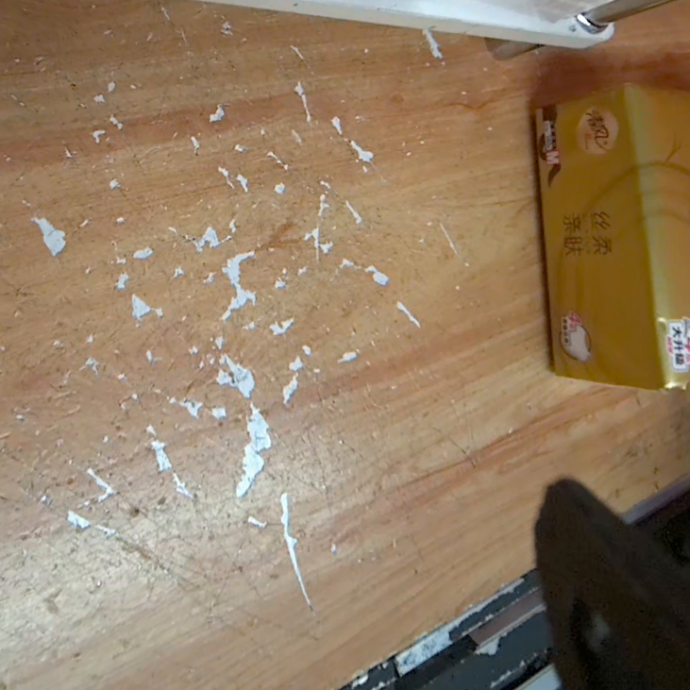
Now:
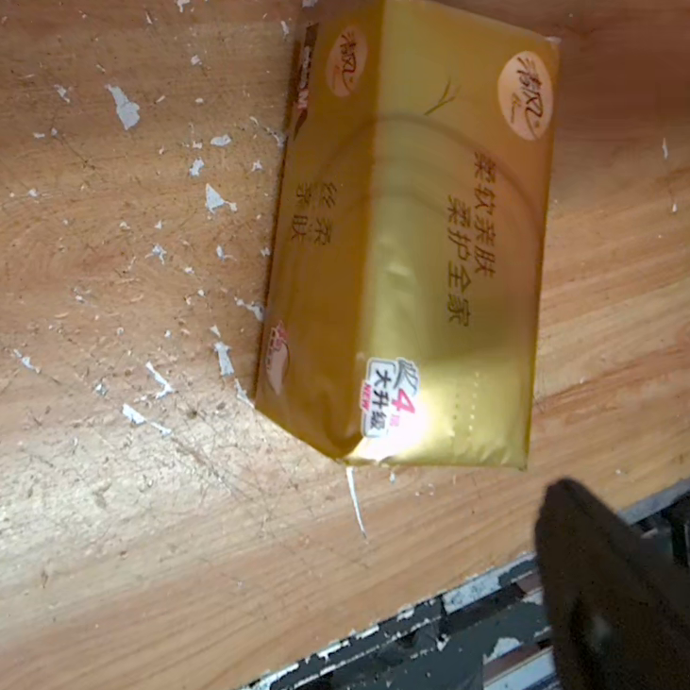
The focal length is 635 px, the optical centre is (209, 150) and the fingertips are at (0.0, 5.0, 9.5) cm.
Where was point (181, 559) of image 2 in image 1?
[134, 654]
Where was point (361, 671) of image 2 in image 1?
out of view
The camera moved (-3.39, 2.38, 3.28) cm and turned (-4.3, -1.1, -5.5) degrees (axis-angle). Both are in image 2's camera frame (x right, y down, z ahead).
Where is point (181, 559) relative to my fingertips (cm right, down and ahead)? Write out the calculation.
In image 1: (134, 654)
Lens distortion: small
Without the rotation = (134, 654) rotated by (4.3, 1.1, 5.5) degrees = (107, 571)
Disparity in x = 107 - 181 = -74 px
Pixels from centre = 107 - 209 = -102 px
Depth = (focal length · move right - pixels from centre · move ahead) / disparity = (635 · (-3.39) - (-102) · 3.28) / (-74) = (-2152.65 - (-334.56)) / (-74) = -1818.09 / (-74) = 24.6 cm
Right of the camera ≈ -1.1 cm
Down from the camera ≈ 14.8 cm
Offset = (right, down, depth) - fingertips = (-1.1, 14.8, 24.6) - (0.0, 5.0, 9.5) = (-1.1, 9.8, 15.1) cm
Between the fingers? no
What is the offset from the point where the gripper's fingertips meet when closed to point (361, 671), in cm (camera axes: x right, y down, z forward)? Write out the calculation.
In image 1: out of view, so can't triangulate
Depth ≈ 28.5 cm
Right of the camera ≈ 6.8 cm
Down from the camera ≈ 21.9 cm
Offset = (right, down, depth) - fingertips = (6.8, 21.9, 28.5) - (0.0, 5.0, 9.5) = (6.8, 16.9, 19.0) cm
Between the fingers? no
